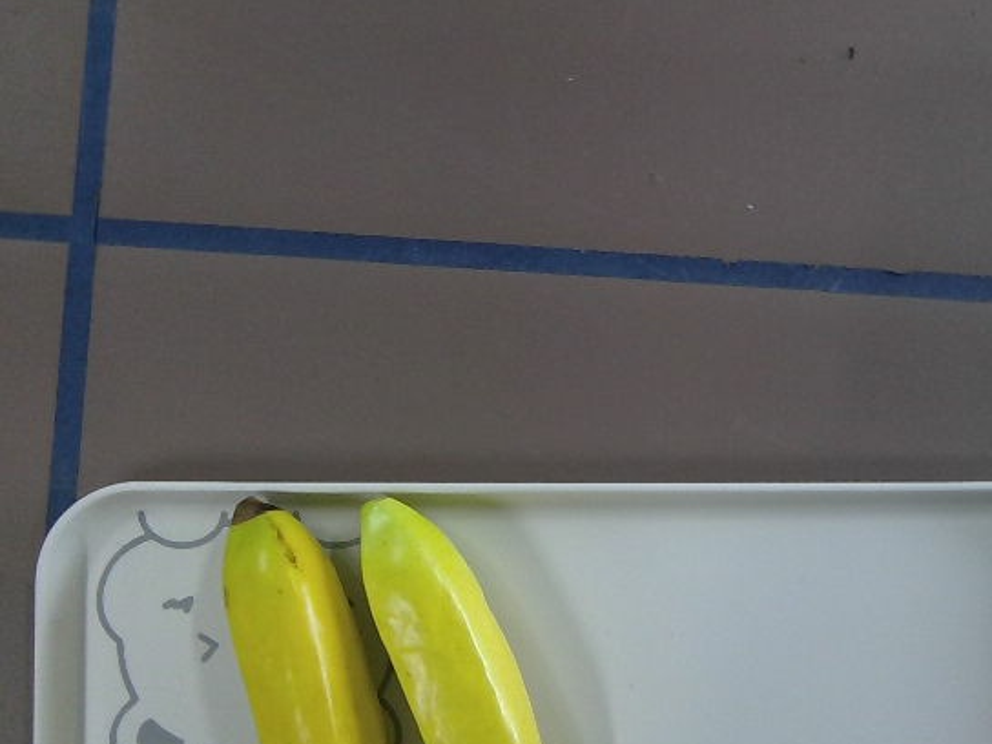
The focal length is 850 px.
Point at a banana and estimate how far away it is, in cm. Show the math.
Position in the image: (456, 666)
Edge pixels: (401, 686), (509, 647)
Apparent size = sqrt((509 - 401)^2 + (686 - 647)^2) = 115 px
True size ≈ 3.7 cm
Depth = focal length * true size / apparent size = 850 * 3.7 / 115 = 27.3 cm
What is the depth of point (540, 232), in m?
0.314
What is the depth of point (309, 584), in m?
0.278
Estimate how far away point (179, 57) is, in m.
0.311
